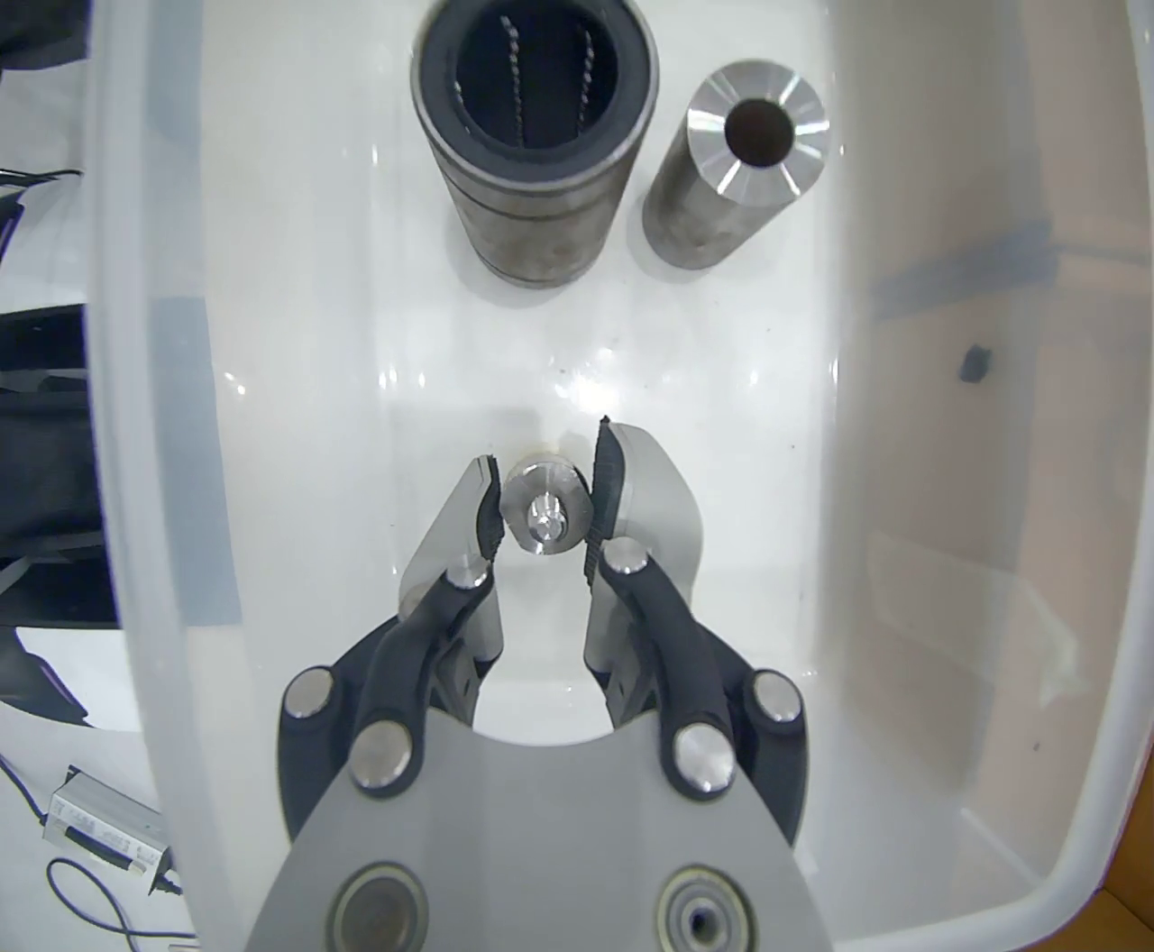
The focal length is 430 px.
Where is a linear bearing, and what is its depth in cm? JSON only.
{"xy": [531, 178], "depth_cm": 8.7}
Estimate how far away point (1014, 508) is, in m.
0.098
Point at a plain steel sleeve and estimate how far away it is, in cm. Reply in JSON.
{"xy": [731, 178], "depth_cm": 10.5}
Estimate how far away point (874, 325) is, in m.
0.145
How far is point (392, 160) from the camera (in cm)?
14.9
